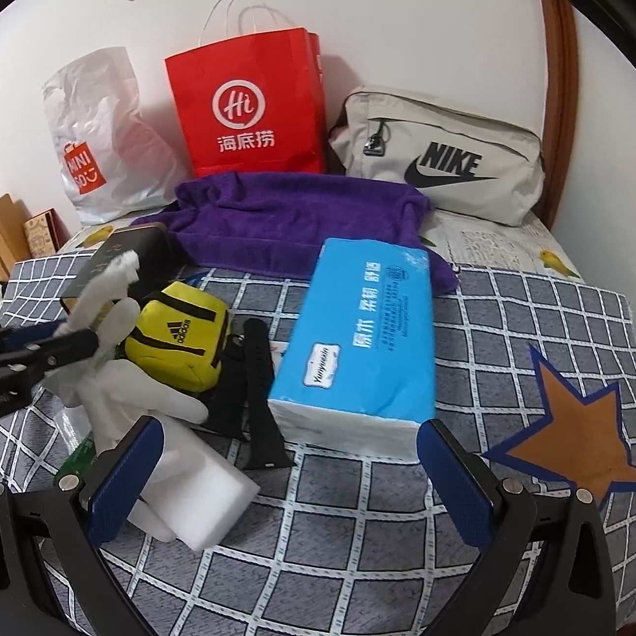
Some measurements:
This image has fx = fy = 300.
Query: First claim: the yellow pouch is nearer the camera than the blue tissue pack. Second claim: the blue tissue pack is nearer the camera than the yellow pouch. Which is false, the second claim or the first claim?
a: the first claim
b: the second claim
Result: a
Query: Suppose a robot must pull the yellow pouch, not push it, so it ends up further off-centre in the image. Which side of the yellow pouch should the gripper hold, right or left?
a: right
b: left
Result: b
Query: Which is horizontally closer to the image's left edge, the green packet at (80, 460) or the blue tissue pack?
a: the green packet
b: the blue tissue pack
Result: a
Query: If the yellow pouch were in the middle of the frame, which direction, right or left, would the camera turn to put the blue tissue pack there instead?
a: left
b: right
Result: b
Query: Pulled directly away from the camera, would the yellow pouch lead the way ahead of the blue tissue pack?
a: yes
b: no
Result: a
